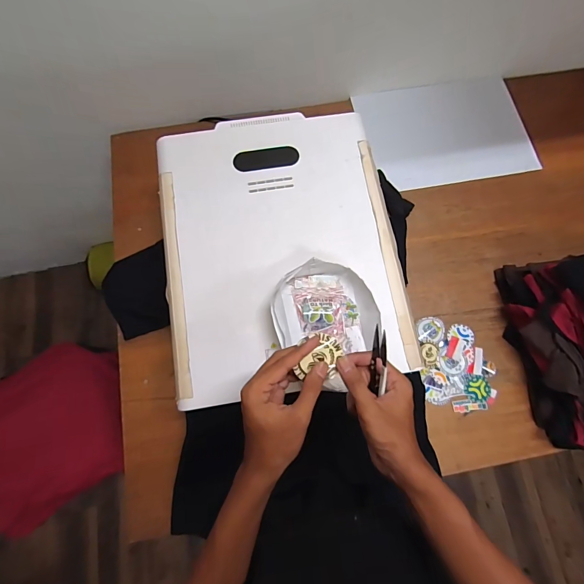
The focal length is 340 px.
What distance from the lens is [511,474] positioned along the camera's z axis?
4.439ft

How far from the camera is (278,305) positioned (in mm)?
541

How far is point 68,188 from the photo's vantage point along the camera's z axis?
1.59 m

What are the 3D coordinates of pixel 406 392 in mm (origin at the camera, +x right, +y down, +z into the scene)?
(128, 112, 387)

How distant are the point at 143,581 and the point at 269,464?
1350 mm

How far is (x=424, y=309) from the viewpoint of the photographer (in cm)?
75.1

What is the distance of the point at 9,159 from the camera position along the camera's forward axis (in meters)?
1.41

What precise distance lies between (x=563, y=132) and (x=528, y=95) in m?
0.13

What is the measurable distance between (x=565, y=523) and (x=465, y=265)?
1304 mm

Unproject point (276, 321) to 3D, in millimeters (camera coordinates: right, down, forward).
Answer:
(-23, 45, 517)

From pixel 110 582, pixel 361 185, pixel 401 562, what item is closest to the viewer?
pixel 401 562

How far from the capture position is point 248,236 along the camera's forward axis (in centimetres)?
61.8

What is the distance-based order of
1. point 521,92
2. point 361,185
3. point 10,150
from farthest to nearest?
point 10,150 > point 521,92 > point 361,185

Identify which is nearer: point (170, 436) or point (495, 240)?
point (170, 436)

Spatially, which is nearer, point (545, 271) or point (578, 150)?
point (545, 271)

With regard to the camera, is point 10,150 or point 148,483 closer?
point 148,483

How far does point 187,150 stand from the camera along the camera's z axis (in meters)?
0.65

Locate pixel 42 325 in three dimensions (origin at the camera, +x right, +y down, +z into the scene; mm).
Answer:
(-1114, 148, 1538)

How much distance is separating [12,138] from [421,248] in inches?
64.86

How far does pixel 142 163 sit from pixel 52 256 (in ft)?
3.66

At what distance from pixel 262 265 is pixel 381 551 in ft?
1.41

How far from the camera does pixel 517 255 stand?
2.567 feet

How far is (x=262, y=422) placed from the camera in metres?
0.35
